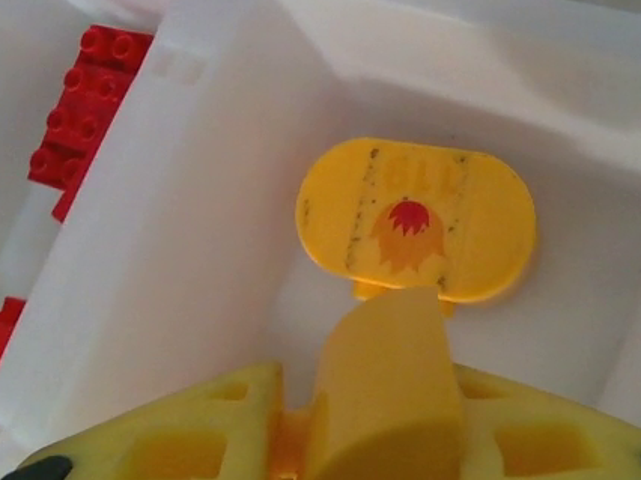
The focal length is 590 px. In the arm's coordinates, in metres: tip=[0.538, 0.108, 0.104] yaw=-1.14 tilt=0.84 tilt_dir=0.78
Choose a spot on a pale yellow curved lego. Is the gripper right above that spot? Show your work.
Pale yellow curved lego: at (387, 407)
Going straight down, the gripper lands at: (446, 382)
Error right in the image ≈ 0.014 m (as if seen from straight overhead; perspective puts the point's pixel left of the landing spot)
Error up in the image ≈ 0.000 m
Image right, in the arm's axes = (cos(yaw), sin(yaw)) = (cos(-1.14), sin(-1.14)) = (0.418, -0.909)
Image up, in the arm's axes = (-sin(yaw), cos(yaw)) = (0.909, 0.418)
Move = error right * image right + error up * image up = 0.014 * (0.418, -0.909) + 0.000 * (0.909, 0.418) = (0.006, -0.013) m
Target = tip + move = (0.538, 0.108) + (0.006, -0.013) = (0.544, 0.095) m
Distance to move = sqrt(0.006^2 + (-0.013)^2) = 0.014 m
Lined up (within 0.02 m)? 0.014 < 0.02, so yes
